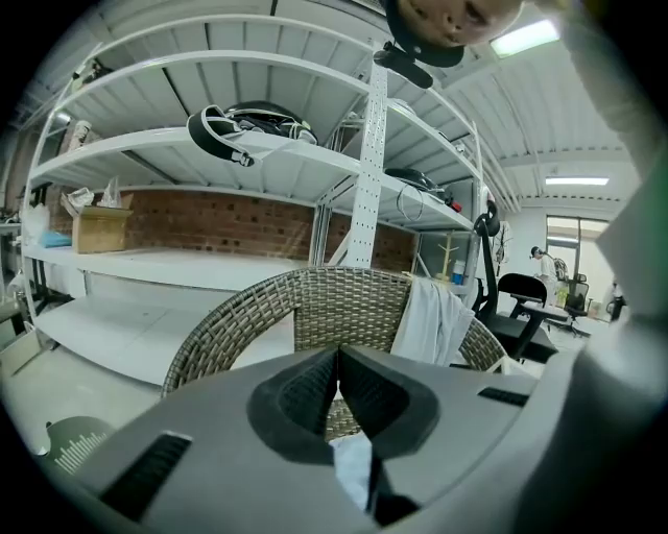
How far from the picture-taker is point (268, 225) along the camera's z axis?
1.006 meters

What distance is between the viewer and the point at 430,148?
73.9 centimetres

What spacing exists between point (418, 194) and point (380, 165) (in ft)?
0.693

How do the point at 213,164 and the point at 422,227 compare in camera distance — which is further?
the point at 422,227

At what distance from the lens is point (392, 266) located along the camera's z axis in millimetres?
1455

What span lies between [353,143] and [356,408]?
1204 millimetres

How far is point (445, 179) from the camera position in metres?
1.037

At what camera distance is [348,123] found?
28.67 inches

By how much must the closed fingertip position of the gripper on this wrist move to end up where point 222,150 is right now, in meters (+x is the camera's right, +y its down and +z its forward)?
(-0.272, -0.334, 0.163)

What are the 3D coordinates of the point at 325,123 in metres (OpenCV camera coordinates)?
(-0.055, -0.843, 0.717)

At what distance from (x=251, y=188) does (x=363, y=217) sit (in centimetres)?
76.3

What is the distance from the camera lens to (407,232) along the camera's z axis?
4.742ft

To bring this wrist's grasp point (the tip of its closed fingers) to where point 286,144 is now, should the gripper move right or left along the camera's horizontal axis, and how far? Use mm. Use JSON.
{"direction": "left", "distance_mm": 149}

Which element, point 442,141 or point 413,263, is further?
point 413,263

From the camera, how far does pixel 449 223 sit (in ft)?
2.780

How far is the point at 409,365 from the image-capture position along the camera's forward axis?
0.224 ft

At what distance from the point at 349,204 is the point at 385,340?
2.607ft

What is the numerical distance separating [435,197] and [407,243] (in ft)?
2.902

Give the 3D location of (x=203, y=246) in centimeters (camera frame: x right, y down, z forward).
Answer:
(-87.3, -14.8, 86.1)

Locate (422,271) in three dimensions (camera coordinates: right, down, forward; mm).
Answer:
(821, 27, 1366)

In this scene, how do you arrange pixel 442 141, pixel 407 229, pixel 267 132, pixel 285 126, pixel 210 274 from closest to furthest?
1. pixel 267 132
2. pixel 285 126
3. pixel 442 141
4. pixel 210 274
5. pixel 407 229

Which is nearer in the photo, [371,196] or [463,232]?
[371,196]

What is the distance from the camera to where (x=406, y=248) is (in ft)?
4.867

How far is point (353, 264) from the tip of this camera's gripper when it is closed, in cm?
43.2

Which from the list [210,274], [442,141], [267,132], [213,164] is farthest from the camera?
[210,274]

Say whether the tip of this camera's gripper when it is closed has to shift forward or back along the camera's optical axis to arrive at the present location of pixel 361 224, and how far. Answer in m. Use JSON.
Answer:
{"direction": "forward", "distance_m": 0.414}

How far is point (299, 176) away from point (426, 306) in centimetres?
68.2
